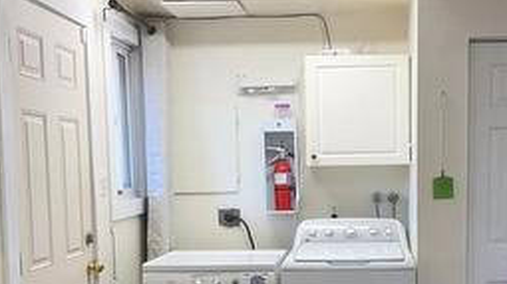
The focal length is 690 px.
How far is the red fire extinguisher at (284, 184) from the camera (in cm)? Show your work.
Edge pixels: (281, 148), (285, 212)
Real size ≈ 38.3 cm
Apparent size = √((285 - 281)² + (212 - 148)²) = 64 px
Depth = focal length · real size / apparent size = 690 · 38.3 / 64 = 412.9 cm
